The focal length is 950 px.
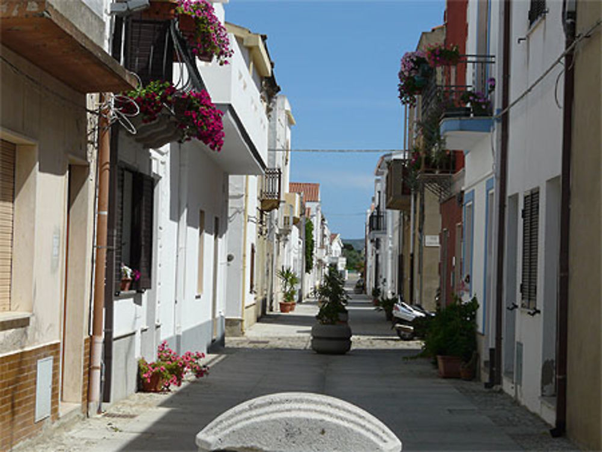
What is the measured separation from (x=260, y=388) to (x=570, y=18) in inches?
276

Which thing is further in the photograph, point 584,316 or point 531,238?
point 531,238

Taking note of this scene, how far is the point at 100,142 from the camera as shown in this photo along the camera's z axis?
33.0ft

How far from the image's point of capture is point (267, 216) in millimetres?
35406

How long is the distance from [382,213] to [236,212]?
3570cm

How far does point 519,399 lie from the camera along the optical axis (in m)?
12.1

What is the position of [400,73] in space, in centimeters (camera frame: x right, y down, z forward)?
(182, -278, 1727)

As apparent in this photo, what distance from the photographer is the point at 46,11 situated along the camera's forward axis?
6816mm

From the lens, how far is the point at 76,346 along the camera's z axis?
31.7ft

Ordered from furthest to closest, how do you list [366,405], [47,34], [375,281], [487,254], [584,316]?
[375,281] → [487,254] → [366,405] → [584,316] → [47,34]

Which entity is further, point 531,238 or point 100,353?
point 531,238

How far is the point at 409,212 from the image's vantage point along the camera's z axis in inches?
1396

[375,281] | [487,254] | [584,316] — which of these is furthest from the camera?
[375,281]

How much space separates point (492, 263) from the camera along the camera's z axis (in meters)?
14.2

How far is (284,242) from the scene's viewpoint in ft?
146

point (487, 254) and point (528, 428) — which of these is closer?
point (528, 428)

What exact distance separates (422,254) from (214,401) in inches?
657

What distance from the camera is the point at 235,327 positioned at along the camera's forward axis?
24625mm

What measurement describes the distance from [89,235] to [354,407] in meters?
6.63

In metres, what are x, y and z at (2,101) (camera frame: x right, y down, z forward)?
(-2.37, -0.99, 7.49)

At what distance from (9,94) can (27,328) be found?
6.66 ft

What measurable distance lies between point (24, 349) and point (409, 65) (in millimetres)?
10691

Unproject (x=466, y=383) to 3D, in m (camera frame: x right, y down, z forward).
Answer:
(2.55, 2.44, 14.59)
